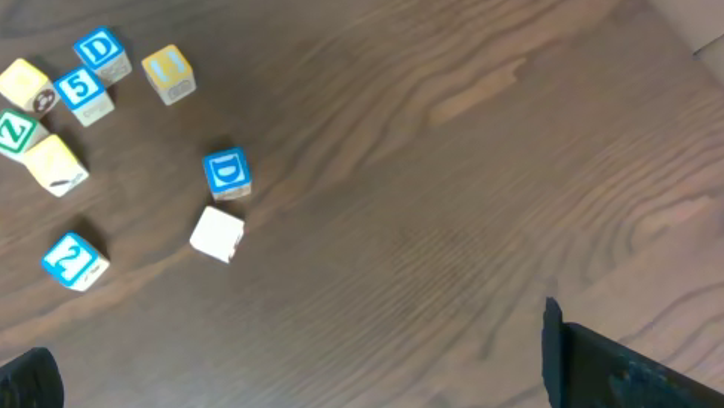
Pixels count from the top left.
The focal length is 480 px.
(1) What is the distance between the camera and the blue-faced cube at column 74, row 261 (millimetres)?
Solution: 343 millimetres
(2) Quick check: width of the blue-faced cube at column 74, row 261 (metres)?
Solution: 0.038 metres
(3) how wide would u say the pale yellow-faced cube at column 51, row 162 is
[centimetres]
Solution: 3.3 centimetres
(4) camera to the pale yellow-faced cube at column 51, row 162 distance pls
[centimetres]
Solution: 36.1 centimetres
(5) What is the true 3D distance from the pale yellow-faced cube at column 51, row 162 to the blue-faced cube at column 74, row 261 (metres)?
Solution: 0.079 metres
